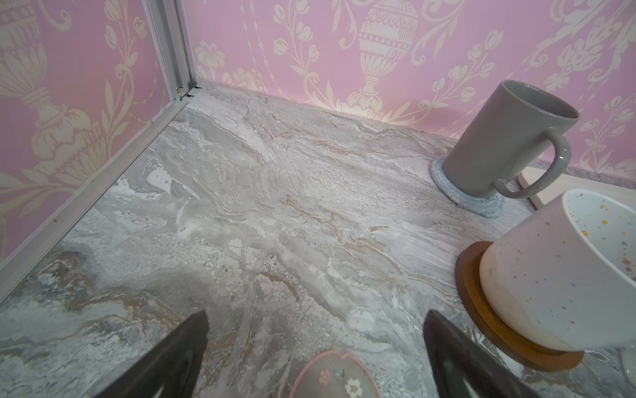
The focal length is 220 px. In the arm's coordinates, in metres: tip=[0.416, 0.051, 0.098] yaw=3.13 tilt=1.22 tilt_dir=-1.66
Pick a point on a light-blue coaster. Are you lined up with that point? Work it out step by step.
Light-blue coaster: pixel (487, 206)
Going straight down, the gripper lands at: (289, 362)
Gap right in the picture ≈ 0.249 m
Gap up in the picture ≈ 0.161 m
Picture right, in the arm's axes = (cos(yaw), sin(yaw)) = (cos(3.13), sin(3.13)) = (-1.000, 0.012)
Picture up, in the arm's axes = (-sin(yaw), cos(yaw)) = (-0.012, -1.000)
Move = gap right × picture right + gap up × picture up = 0.249 × (-1.000, 0.012) + 0.161 × (-0.012, -1.000) = (-0.251, -0.158) m
Target = tip + move = (0.416, 0.051) + (-0.251, -0.158) = (0.165, -0.107) m
Distance to move = √((-0.251)² + (-0.158)²) = 0.297 m
Lined up (within 0.02 m)? 0.297 ≥ 0.02, so no
